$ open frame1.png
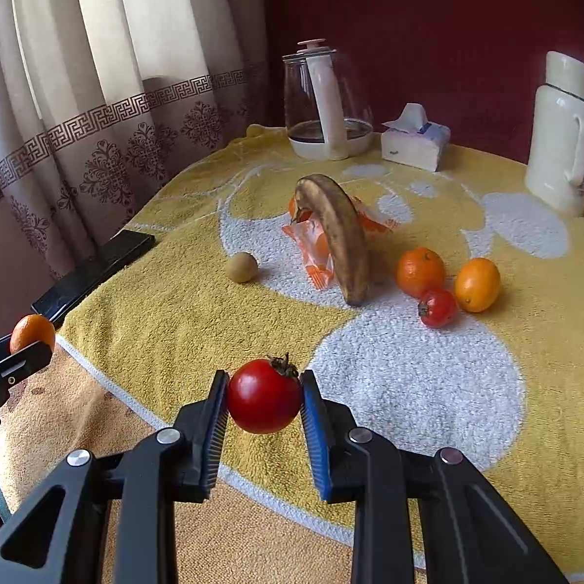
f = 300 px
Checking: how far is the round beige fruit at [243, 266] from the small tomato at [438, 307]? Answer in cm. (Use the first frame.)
Estimated: 16 cm.
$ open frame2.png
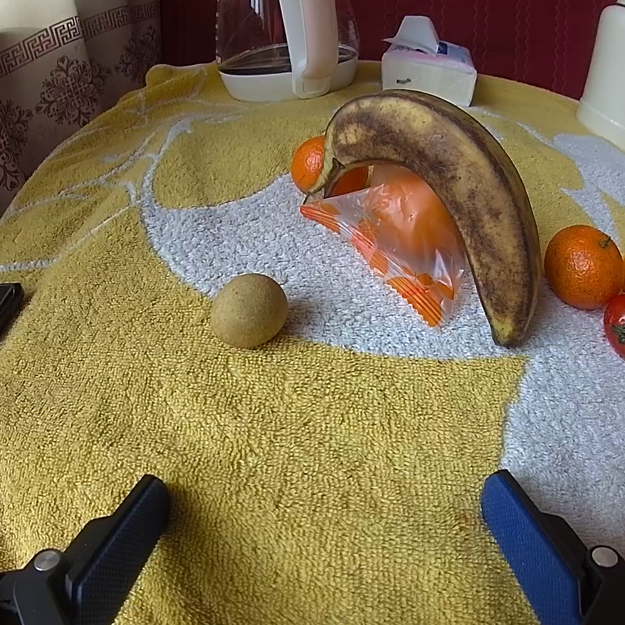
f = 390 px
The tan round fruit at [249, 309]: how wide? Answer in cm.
My estimate is 3 cm.
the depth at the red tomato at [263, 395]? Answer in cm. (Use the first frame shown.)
10 cm, roughly.
